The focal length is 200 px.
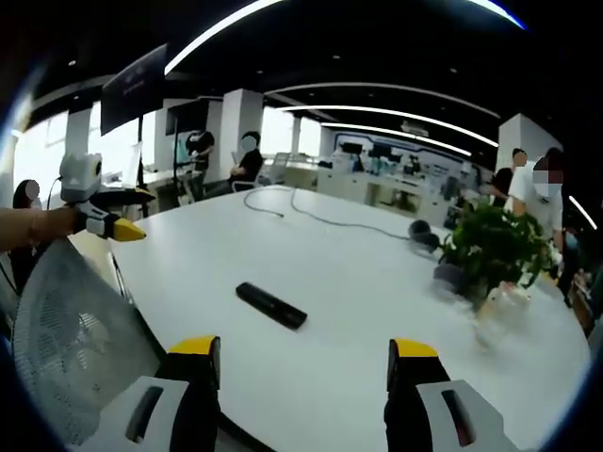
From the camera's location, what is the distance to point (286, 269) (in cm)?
47.1

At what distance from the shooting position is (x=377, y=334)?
12.21 inches

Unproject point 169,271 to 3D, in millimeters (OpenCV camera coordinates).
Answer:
(-321, 70, 402)

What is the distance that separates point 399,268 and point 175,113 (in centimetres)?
215.2

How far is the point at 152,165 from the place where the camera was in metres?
2.760

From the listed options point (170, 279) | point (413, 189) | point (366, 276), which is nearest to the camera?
point (170, 279)

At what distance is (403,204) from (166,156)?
503.1cm

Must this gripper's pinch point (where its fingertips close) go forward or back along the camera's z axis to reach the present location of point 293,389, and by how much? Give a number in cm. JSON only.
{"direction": "forward", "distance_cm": 8.6}

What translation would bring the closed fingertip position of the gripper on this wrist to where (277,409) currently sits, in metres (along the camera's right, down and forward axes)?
(-0.042, 0.153, 0.056)

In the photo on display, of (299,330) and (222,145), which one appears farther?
(222,145)

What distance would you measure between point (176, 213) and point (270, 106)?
15.130 feet

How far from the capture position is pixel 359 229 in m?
0.768

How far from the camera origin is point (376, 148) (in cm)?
475.0

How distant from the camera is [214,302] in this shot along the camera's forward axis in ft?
1.127

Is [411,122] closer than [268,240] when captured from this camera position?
No

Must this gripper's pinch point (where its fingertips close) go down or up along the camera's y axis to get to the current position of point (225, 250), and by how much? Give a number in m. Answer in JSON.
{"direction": "up", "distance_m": 0.035}

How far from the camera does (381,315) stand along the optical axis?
0.352m

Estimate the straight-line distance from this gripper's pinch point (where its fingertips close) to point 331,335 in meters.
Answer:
0.209

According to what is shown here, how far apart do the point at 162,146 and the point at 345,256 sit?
4.046 m

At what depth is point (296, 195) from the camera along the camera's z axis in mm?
1169

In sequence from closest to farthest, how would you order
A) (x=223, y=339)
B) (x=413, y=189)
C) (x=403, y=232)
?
(x=223, y=339), (x=403, y=232), (x=413, y=189)

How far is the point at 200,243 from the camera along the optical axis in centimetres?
54.2

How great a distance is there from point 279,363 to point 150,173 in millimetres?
2988

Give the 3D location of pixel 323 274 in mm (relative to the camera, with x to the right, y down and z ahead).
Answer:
(51, 76, 470)

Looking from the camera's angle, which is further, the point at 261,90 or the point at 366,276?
the point at 261,90

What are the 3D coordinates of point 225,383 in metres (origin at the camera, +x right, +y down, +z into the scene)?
(-0.103, 0.190, 0.205)

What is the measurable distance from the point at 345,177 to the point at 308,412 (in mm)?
2756
